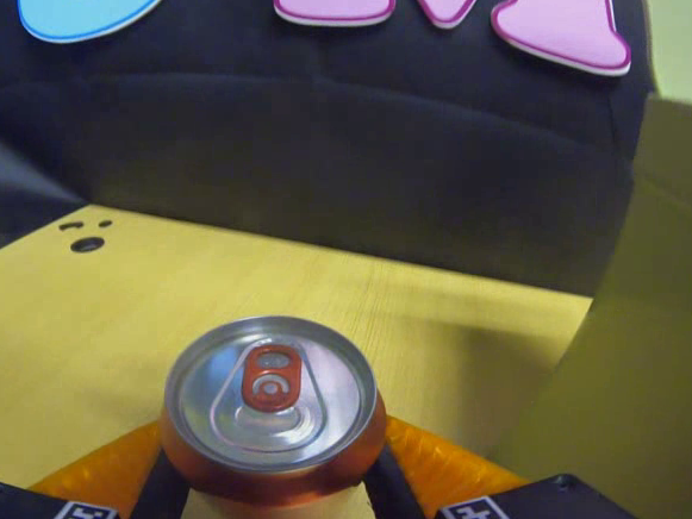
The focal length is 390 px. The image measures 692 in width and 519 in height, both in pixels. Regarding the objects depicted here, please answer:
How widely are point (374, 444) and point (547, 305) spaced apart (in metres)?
0.462

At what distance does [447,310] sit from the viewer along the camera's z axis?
446 mm

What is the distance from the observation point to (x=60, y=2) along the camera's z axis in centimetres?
25.5

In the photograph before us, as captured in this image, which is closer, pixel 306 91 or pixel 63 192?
pixel 306 91

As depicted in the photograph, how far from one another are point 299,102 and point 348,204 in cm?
15.5

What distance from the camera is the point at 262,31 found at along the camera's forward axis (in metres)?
0.321

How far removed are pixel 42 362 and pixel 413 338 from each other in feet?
1.258

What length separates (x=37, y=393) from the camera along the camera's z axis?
237 mm

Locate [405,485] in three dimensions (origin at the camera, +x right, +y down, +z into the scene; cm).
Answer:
(2.0, 7.0, 8.8)

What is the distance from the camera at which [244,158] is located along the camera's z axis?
0.452m

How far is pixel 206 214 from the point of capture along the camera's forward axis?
21.27 inches

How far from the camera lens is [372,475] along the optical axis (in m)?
0.101

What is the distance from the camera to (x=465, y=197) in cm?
42.7

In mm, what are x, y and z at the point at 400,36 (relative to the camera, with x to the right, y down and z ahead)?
(65, -241, 307)

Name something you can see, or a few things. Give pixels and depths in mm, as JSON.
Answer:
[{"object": "tabletop", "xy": [10, 352], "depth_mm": 264}, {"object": "pop can", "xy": [272, 412], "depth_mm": 87}]

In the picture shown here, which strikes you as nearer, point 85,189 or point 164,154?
point 164,154

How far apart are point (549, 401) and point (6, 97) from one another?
31.13 inches
